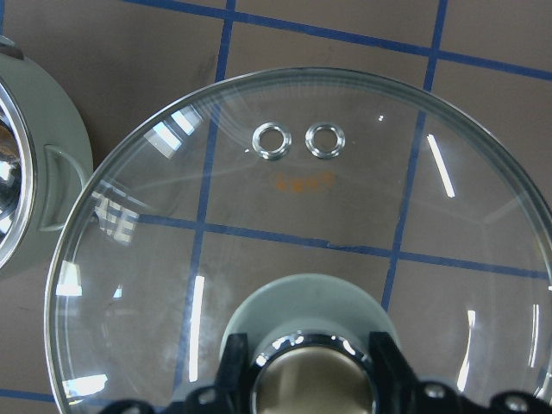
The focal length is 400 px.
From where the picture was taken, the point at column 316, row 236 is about 42.9 cm away.
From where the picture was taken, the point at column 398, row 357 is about 13.2 cm away.
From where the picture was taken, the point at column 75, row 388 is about 19.8 cm away.
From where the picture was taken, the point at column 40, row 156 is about 32.3 cm away.
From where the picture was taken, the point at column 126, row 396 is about 21.8 cm away.
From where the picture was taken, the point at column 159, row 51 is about 44.2 cm away.
